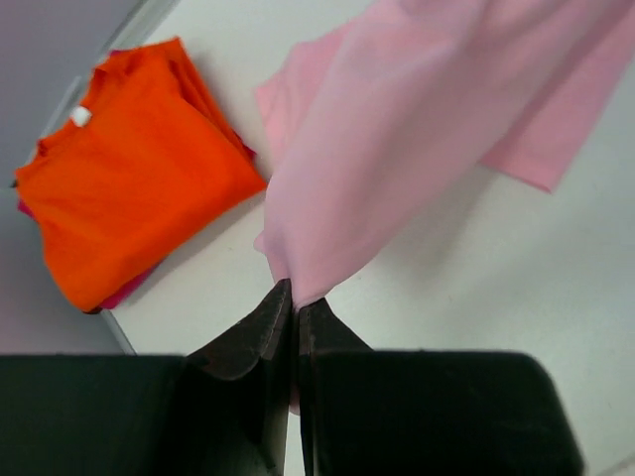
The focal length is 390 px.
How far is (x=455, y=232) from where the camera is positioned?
1.254ft

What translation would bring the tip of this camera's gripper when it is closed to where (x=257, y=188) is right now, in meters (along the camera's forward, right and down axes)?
(0.272, -0.055, -0.077)

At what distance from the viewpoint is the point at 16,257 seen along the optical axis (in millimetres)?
542

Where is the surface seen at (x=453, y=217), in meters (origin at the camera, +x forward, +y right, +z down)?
(0.383, 0.139, -0.026)

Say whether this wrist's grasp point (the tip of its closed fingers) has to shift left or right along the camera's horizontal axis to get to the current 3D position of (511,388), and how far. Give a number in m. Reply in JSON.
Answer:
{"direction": "right", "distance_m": 0.022}

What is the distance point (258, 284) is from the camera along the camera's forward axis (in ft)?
1.48

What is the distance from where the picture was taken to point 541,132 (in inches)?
13.88

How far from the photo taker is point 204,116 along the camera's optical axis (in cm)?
41.2

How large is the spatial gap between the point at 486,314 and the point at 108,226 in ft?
1.35

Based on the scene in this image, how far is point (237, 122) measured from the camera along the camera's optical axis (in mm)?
468

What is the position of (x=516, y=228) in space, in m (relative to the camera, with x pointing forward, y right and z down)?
(0.364, 0.192, -0.015)

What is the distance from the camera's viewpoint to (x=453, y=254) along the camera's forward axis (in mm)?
382

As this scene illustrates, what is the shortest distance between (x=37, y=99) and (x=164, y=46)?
10.09 inches

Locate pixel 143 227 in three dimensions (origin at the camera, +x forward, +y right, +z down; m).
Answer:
(0.419, -0.184, -0.018)

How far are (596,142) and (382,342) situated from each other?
27.2 cm

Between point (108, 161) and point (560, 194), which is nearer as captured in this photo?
point (560, 194)

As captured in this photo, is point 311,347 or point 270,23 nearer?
point 311,347

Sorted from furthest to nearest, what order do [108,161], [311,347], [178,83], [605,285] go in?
[108,161] → [178,83] → [605,285] → [311,347]

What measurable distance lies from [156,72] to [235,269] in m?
0.23

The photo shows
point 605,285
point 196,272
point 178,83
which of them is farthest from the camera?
point 196,272

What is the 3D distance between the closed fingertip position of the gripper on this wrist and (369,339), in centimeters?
27.8

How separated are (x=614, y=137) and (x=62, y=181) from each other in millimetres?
579

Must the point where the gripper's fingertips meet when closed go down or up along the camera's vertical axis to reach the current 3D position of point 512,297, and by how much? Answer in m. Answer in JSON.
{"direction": "down", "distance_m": 0.034}

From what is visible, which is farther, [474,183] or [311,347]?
[474,183]

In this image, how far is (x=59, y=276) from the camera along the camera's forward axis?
45.2 centimetres

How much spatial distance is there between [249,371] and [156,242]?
1.291 ft

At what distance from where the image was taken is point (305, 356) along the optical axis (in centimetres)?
7.7
